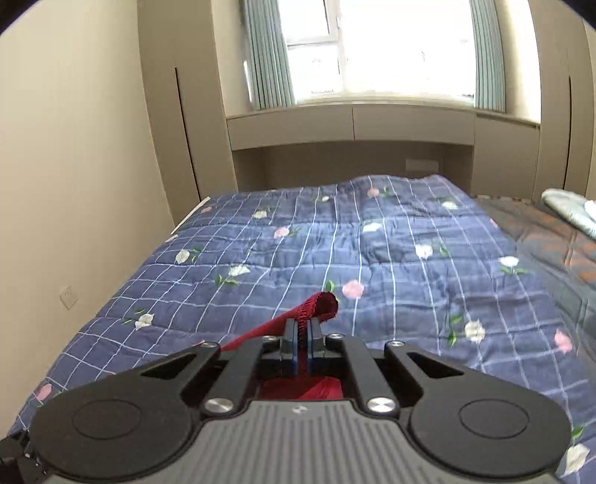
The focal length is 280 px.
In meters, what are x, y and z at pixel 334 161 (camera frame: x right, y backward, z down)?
(0.224, -1.776, -0.662)

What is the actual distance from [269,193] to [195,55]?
1.022 m

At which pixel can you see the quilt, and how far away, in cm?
(373, 261), 56.9 cm

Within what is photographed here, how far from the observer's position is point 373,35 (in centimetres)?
143.3

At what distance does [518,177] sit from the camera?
3.836ft

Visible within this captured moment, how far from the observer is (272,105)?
1.627 metres

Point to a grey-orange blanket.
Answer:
(551,246)

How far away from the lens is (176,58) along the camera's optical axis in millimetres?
1165

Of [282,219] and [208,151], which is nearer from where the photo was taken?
[282,219]

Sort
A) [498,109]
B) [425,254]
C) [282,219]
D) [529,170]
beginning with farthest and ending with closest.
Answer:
[498,109] > [529,170] > [282,219] > [425,254]

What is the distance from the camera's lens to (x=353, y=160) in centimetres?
176.1

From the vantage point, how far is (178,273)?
611 millimetres

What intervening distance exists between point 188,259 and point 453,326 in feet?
1.971

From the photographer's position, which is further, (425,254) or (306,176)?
(306,176)

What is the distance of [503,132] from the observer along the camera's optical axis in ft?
3.536

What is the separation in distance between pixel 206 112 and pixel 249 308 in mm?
1327

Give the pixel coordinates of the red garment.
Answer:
[320, 303]

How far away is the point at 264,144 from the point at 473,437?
153.6 cm

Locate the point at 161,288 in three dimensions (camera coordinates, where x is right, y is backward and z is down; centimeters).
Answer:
(-31.3, -56.2, 6.6)

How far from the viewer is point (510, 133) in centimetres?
106.8
